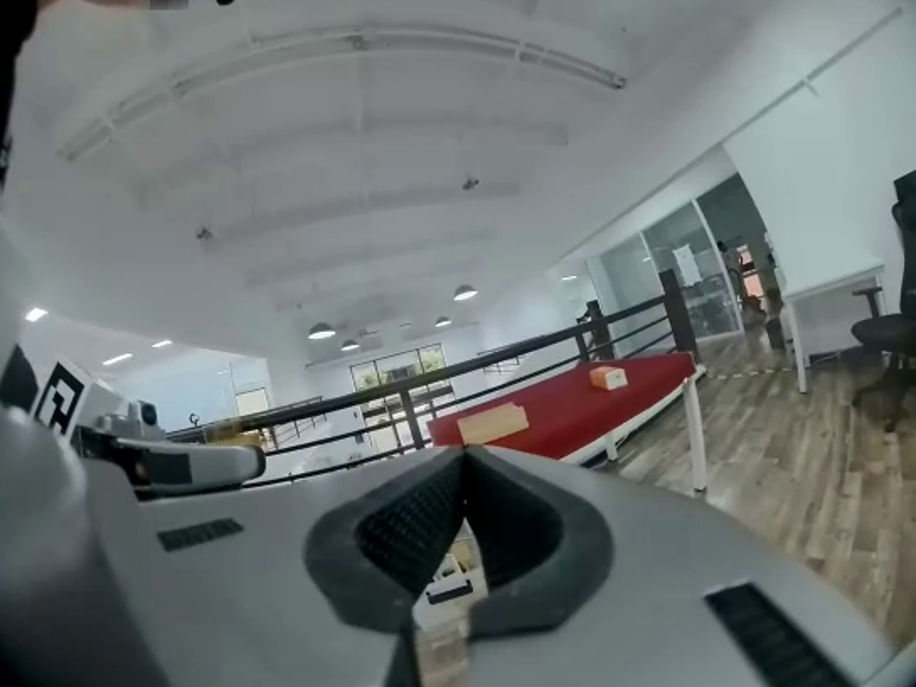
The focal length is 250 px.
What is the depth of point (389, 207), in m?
3.901
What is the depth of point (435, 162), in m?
3.274
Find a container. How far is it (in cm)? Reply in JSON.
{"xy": [494, 423], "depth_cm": 84.4}
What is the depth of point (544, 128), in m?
2.916
